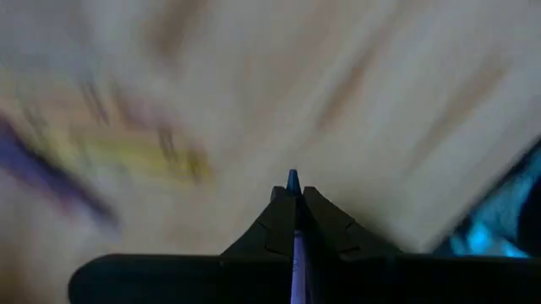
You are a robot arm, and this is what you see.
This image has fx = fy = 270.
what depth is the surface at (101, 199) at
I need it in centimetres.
16.4 centimetres.
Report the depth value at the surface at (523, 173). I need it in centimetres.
The depth is 28.9 centimetres.
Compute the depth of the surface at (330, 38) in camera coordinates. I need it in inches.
Around 6.3 inches.
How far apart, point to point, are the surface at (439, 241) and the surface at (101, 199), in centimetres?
Around 33.0 centimetres, point to point.
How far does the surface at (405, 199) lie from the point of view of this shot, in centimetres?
Around 25.1 centimetres.
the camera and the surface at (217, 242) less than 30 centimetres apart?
Yes
